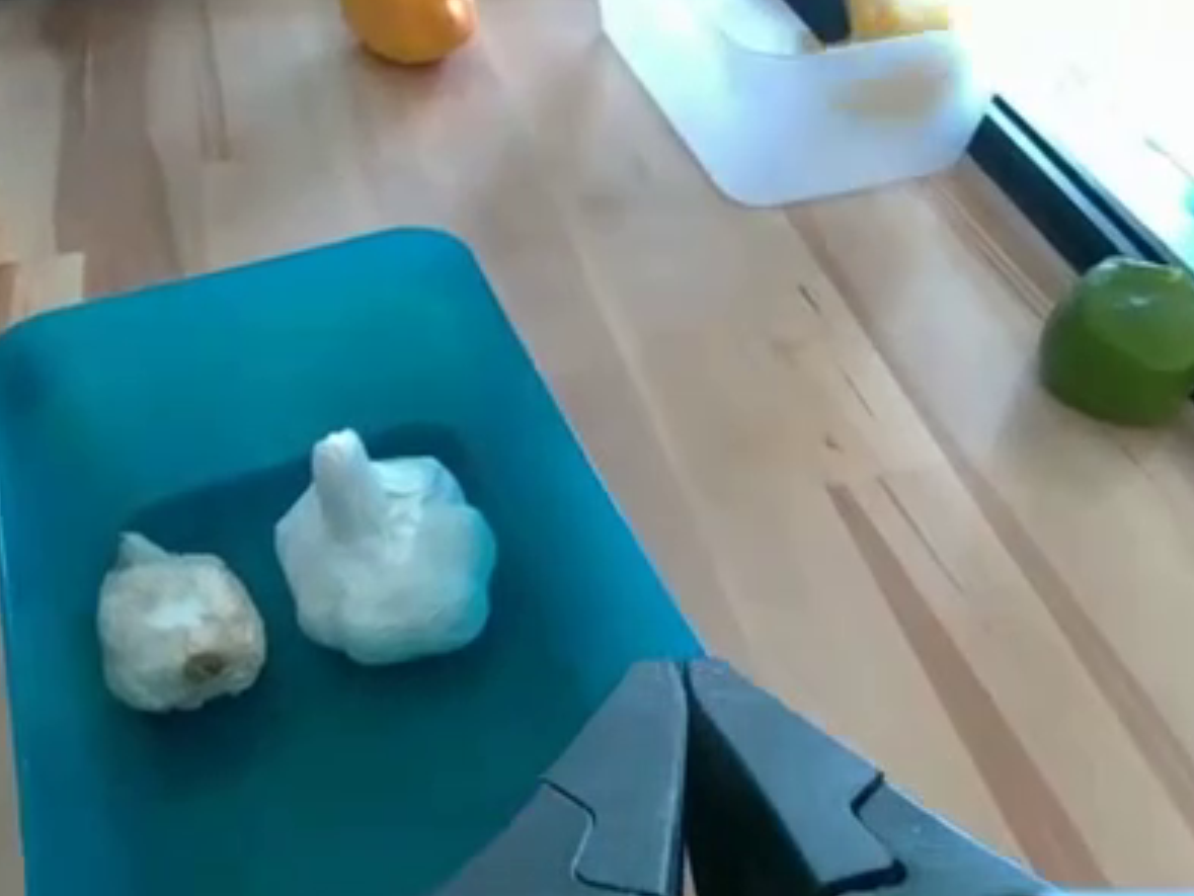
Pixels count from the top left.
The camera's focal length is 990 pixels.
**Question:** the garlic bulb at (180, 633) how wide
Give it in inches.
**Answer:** 1.5 inches

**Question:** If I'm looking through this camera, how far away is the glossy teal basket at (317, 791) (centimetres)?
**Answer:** 24.1 centimetres

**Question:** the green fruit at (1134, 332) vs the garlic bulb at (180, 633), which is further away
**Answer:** the green fruit

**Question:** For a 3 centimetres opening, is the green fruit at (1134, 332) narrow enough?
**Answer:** no

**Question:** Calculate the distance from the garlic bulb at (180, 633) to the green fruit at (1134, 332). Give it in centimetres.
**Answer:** 28.8 centimetres

